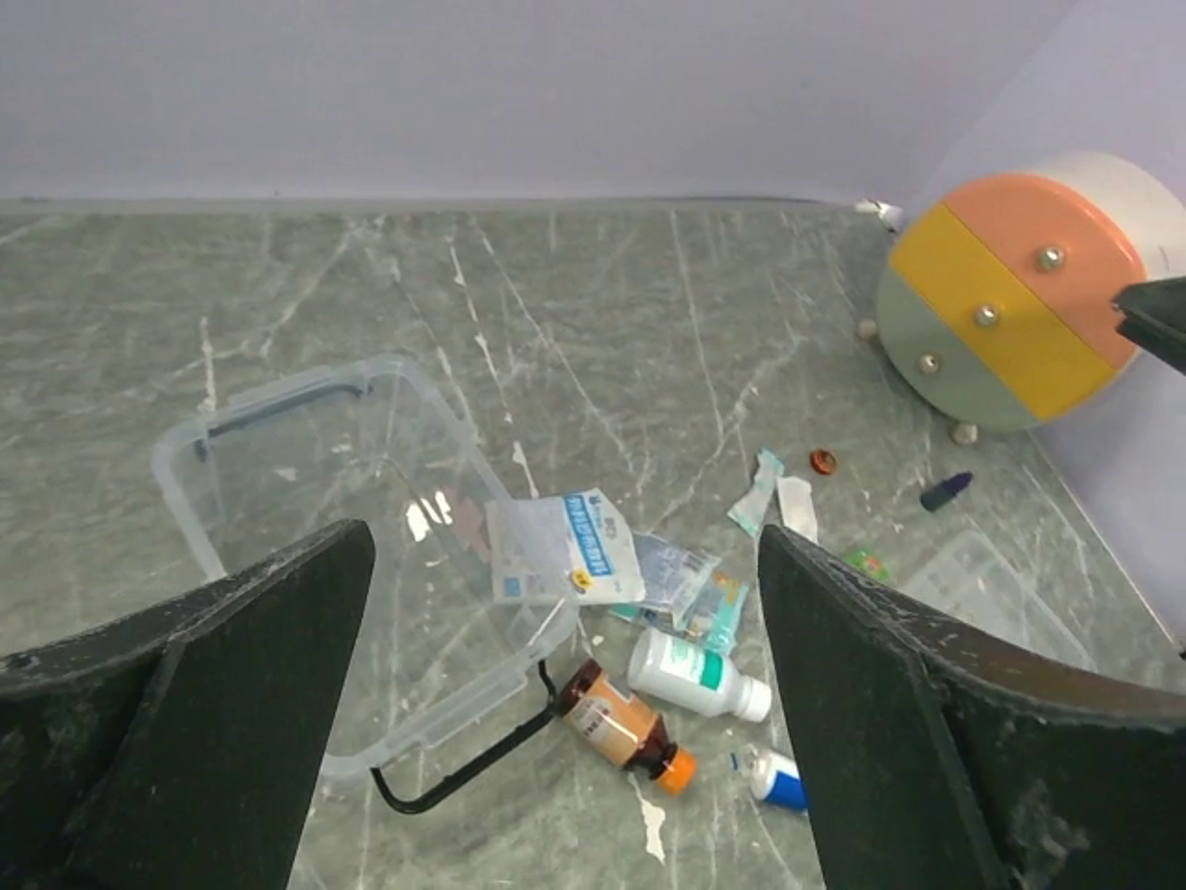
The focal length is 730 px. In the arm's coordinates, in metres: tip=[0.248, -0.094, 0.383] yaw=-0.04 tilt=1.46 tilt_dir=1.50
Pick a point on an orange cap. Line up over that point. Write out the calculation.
Orange cap: at (673, 779)
Where the gripper would land: (412, 795)
Error right in the picture ≈ 0.163 m
Error up in the picture ≈ 0.015 m
Picture right, in the arm's axes = (cos(yaw), sin(yaw)) = (cos(-0.04), sin(-0.04)) = (0.999, -0.040)
Picture up, in the arm's axes = (-sin(yaw), cos(yaw)) = (0.040, 0.999)
Move = error right × picture right + error up × picture up = 0.163 × (0.999, -0.040) + 0.015 × (0.040, 0.999) = (0.163, 0.008) m
Goal = tip + move = (0.248, -0.094) + (0.163, 0.008) = (0.411, -0.086) m
Distance to move = √(0.163² + 0.008²) = 0.163 m
Lined up before moving (within 0.02 m)? 0.163 ≥ 0.02, so no
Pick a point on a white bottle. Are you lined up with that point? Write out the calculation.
White bottle: at (686, 675)
Where the gripper would land: (412, 795)
Error right in the picture ≈ 0.170 m
Error up in the picture ≈ 0.080 m
Picture right, in the arm's axes = (cos(yaw), sin(yaw)) = (cos(-0.04), sin(-0.04)) = (0.999, -0.040)
Picture up, in the arm's axes = (-sin(yaw), cos(yaw)) = (0.040, 0.999)
Move = error right × picture right + error up × picture up = 0.170 × (0.999, -0.040) + 0.080 × (0.040, 0.999) = (0.173, 0.073) m
Goal = tip + move = (0.248, -0.094) + (0.173, 0.073) = (0.421, -0.021) m
Distance to move = √(0.173² + 0.073²) = 0.188 m
Lined up (within 0.02 m)? 0.188 ≥ 0.02, so no
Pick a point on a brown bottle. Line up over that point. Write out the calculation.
Brown bottle: at (616, 722)
Where the gripper would land: (412, 795)
Error right in the picture ≈ 0.119 m
Error up in the picture ≈ 0.046 m
Picture right, in the arm's axes = (cos(yaw), sin(yaw)) = (cos(-0.04), sin(-0.04)) = (0.999, -0.040)
Picture up, in the arm's axes = (-sin(yaw), cos(yaw)) = (0.040, 0.999)
Move = error right × picture right + error up × picture up = 0.119 × (0.999, -0.040) + 0.046 × (0.040, 0.999) = (0.121, 0.041) m
Goal = tip + move = (0.248, -0.094) + (0.121, 0.041) = (0.369, -0.053) m
Distance to move = √(0.121² + 0.041²) = 0.128 m
Lined up before moving (within 0.02 m)? 0.128 ≥ 0.02, so no
